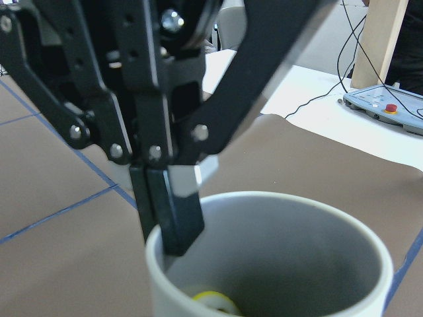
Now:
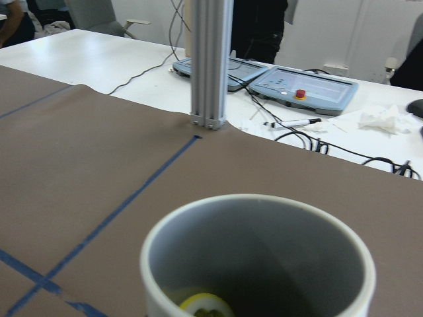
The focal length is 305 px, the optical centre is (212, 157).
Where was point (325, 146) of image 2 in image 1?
out of view
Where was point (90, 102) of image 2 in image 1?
[290, 136]
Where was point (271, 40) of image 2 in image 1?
out of view
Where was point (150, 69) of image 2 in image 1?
[316, 98]
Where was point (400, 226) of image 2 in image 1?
out of view
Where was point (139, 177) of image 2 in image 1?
[392, 248]
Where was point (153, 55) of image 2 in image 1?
[316, 83]
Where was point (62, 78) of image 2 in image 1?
hidden
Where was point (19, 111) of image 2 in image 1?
hidden
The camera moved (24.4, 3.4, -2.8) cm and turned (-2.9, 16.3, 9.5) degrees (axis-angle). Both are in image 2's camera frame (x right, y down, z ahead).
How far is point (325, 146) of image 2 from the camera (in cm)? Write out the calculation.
Same point in image 1: out of view, so can't triangulate
Depth by eye ≈ 64.3 cm
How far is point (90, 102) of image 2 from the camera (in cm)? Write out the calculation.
Same point in image 1: (290, 136)
Lens distortion: small
Corrected for the turn = (290, 136) rotated by (2.9, -16.3, -9.5) degrees = (196, 116)
Disparity in x = 196 - 90 = 106 px
Pixels from centre = 196 - 212 = -16 px
Depth = (focal length · move right - pixels from centre · move ahead) / disparity = (305 · 24.4 - (-16) · (-2.8)) / 106 = (7442 - 44.8) / 106 = 7397.2 / 106 = 69.8 cm
